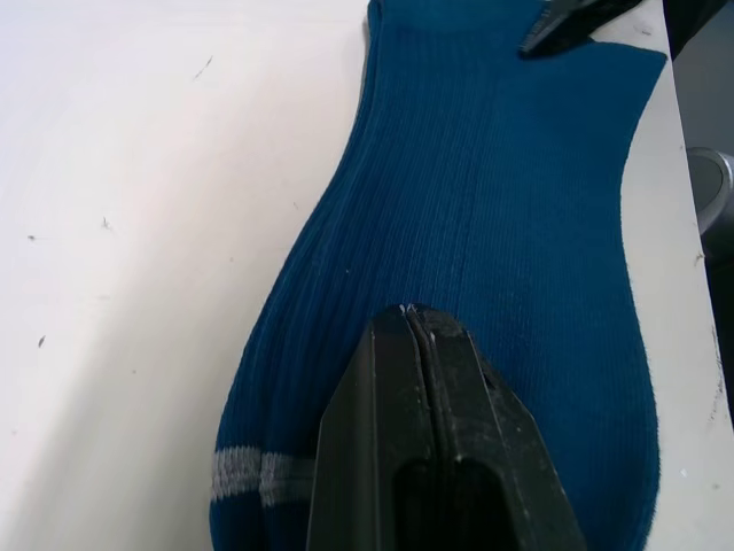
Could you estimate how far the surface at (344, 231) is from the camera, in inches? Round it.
4 in
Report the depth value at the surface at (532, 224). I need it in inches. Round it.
5 in
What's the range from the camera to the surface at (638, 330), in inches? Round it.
4 in
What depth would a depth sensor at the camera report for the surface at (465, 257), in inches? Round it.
4 in
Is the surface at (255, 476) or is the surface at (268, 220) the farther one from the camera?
the surface at (268, 220)
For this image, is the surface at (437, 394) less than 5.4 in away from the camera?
yes
